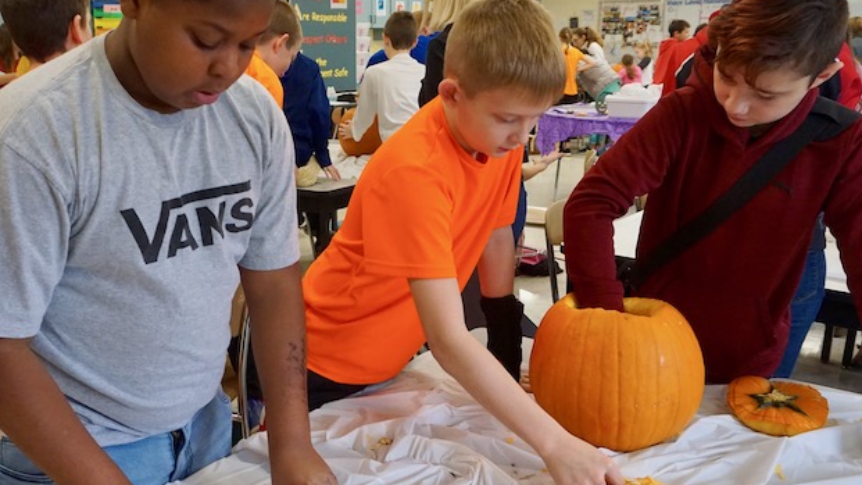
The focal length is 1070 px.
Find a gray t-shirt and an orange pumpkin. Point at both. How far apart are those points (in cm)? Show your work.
Gray t-shirt: pixel (117, 235), depth ≈ 127.2 cm
Orange pumpkin: pixel (618, 371), depth ≈ 158.6 cm
Difference in the image plane ≈ 67.7 cm
Depth difference = 158.6 - 127.2 = 31.4 cm
Distance = √(difference in the image plane² + depth difference²) = √(67.7² + 31.4²) = 74.6 cm
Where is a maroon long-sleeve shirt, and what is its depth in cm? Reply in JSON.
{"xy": [751, 238], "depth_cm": 171.1}
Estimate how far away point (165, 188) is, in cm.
130.5
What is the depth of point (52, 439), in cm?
123.5
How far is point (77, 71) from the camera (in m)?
1.245
